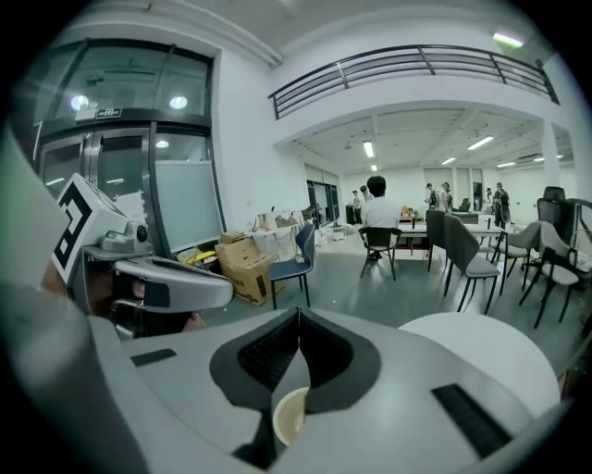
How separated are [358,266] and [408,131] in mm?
3476

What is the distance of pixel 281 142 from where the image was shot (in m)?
2.577

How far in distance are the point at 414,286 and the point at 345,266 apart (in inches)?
41.66

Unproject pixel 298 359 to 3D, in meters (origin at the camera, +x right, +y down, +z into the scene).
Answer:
(-0.014, 0.862, 0.808)

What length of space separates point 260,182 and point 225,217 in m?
0.899

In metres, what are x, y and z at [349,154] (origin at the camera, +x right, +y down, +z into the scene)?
(1.687, -2.900, 4.266)

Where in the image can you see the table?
(481, 356)

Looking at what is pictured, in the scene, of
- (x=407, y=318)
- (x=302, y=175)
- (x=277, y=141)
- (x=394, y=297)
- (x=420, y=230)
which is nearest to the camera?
(x=407, y=318)

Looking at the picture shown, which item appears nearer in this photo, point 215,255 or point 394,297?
point 394,297

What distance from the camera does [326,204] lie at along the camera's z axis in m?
5.643

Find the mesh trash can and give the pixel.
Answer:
(291,416)

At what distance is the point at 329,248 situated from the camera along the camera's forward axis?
11.736 ft

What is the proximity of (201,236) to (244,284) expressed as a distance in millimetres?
1165

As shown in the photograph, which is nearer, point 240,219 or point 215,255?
point 215,255

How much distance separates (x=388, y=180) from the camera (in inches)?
212.58

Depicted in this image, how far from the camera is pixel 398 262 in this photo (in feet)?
6.262

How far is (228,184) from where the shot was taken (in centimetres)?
190.2

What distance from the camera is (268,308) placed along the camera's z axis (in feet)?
4.644

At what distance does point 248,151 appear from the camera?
2.151 m
